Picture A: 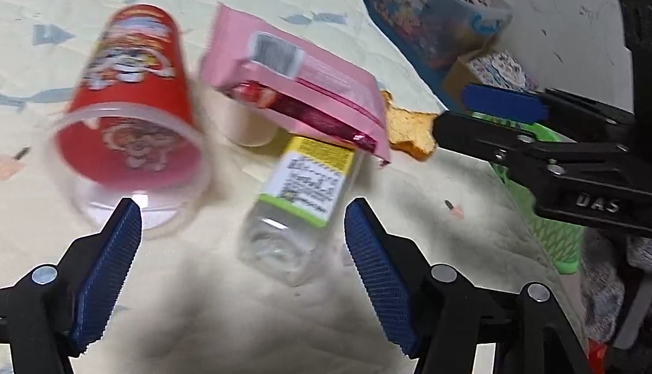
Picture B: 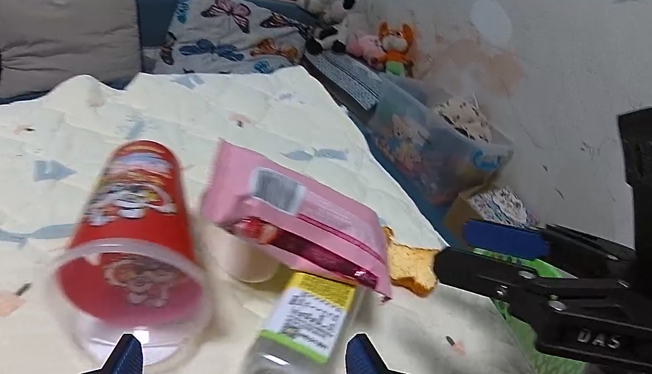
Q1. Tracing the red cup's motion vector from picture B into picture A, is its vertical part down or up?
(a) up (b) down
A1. a

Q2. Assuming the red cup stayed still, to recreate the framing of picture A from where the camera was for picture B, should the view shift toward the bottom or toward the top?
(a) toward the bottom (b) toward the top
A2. a

